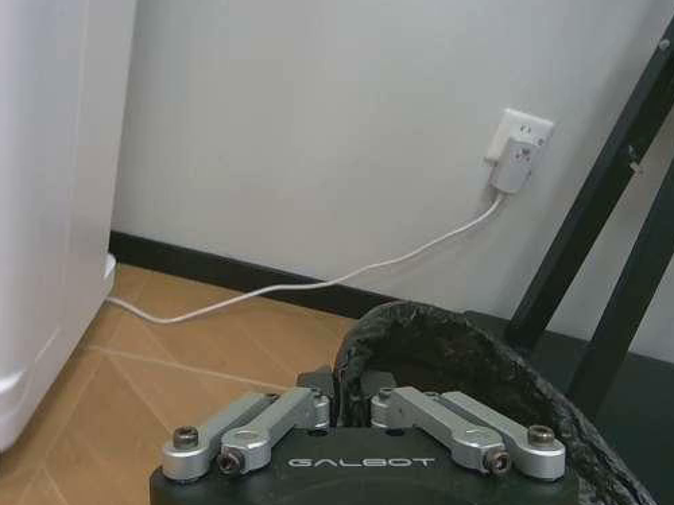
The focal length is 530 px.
the point at (533, 286) camera depth - 0.868 m
the point at (614, 274) camera depth - 0.976 m
the point at (378, 278) camera depth - 0.966 m
the point at (258, 296) camera depth - 0.963 m
the point at (522, 392) camera depth - 0.301 m
the point at (41, 240) camera depth - 0.448 m
